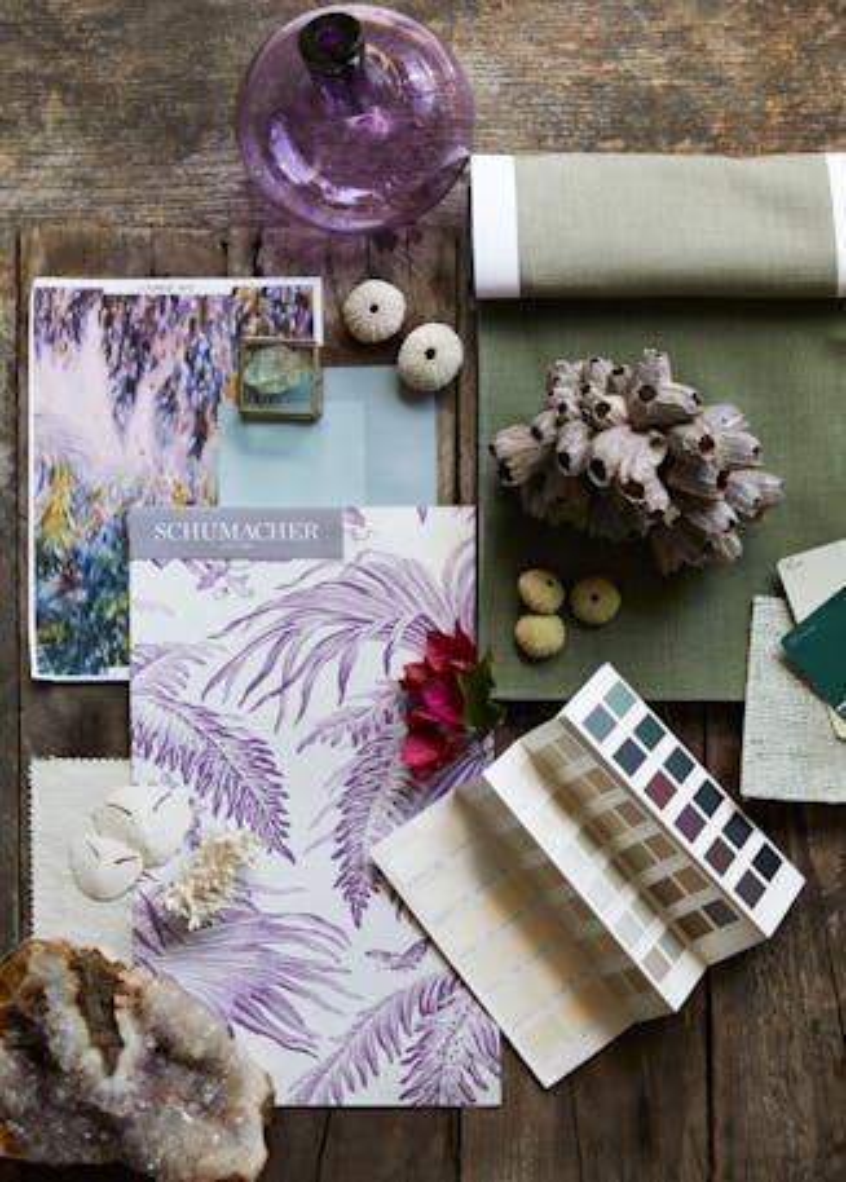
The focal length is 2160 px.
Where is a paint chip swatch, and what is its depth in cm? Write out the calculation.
Location: (585, 878)
Endpoints: (430, 934), (746, 821)
Size in pixels = √((746 - 430)² + (934 - 821)²) = 336 px
Physical size ≈ 20.4 cm
Distance from the camera = focal length · physical size / size in pixels = 2160 · 20.4 / 336 = 131.1 cm
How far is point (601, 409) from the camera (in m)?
1.245
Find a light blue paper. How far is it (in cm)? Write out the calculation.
Location: (337, 448)
Endpoints: (221, 466), (435, 430)
Size in pixels = √((435 - 221)² + (466 - 430)²) = 217 px
Physical size ≈ 13.6 cm
Distance from the camera = focal length · physical size / size in pixels = 2160 · 13.6 / 217 = 135.4 cm
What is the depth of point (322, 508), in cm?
134.7
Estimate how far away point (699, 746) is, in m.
1.353
